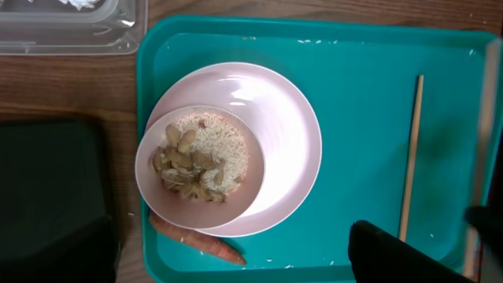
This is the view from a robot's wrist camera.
How far ahead of the fingertips is the white plate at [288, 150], measured along the gripper's pointing direction? Roughly is fine. -> 20 centimeters
how far to the carrot from gripper tips in each direction
Roughly is fine. -> Left: 3 centimeters, down: 17 centimeters, forward: 15 centimeters
Right or left: which way to slide the gripper toward the white plate? -> Right
